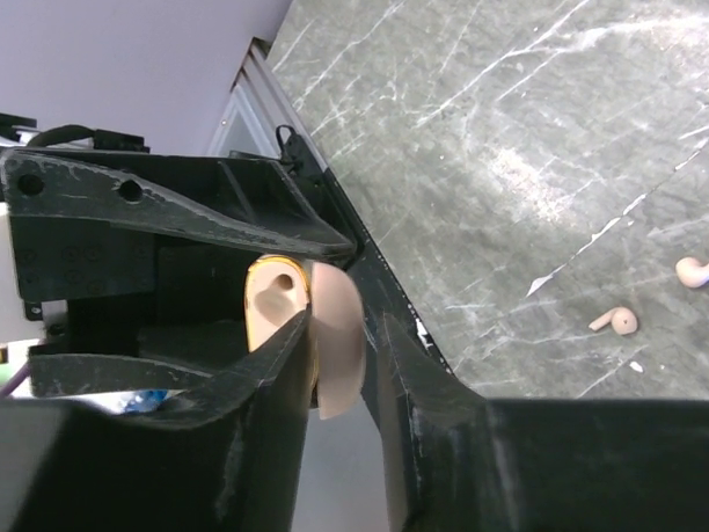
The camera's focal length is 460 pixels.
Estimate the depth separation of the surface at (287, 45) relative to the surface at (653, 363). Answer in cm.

32.2

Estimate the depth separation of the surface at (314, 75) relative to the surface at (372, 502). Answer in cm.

8.0

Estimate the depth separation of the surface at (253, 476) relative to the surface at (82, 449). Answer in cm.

3.7

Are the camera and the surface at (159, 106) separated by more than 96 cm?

No

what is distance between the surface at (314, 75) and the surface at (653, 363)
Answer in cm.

47.8

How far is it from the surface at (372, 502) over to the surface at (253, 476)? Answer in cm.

47.3

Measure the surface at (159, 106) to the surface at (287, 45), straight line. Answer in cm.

22.7

